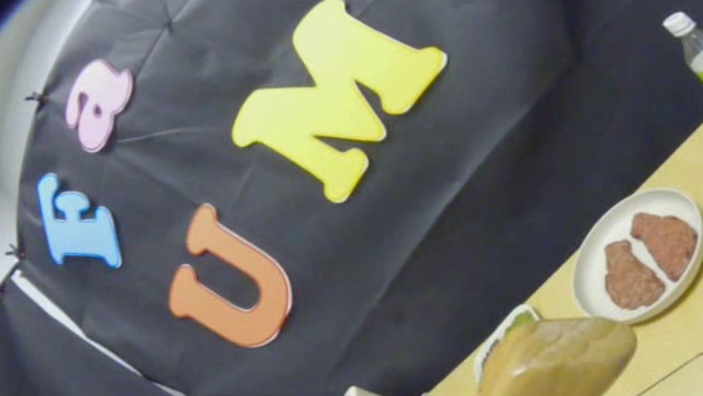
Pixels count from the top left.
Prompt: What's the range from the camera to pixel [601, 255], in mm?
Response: It's 480 mm away.

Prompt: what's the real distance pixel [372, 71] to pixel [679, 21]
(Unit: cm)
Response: ~52.0 cm

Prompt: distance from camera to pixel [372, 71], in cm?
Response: Its depth is about 71.8 cm.

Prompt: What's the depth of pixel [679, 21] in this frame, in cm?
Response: 28.2 cm, roughly.

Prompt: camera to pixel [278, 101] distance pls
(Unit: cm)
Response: 78.3 cm, roughly.

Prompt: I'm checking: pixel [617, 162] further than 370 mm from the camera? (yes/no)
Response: yes

